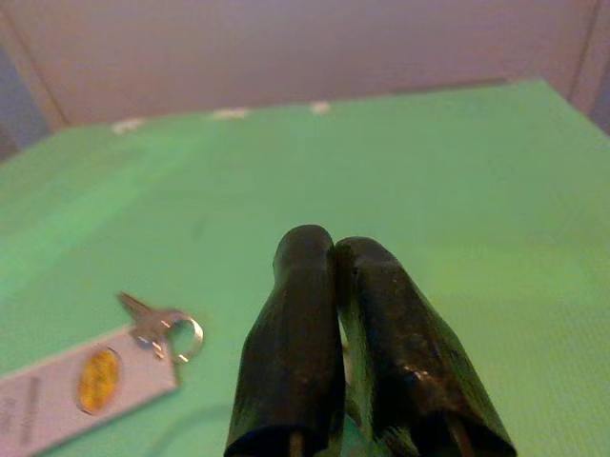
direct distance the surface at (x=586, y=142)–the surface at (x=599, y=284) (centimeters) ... 16.1
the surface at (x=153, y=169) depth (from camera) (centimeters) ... 37.0
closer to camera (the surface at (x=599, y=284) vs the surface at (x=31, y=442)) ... surface at (x=31, y=442)
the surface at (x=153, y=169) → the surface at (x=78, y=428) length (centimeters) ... 25.9
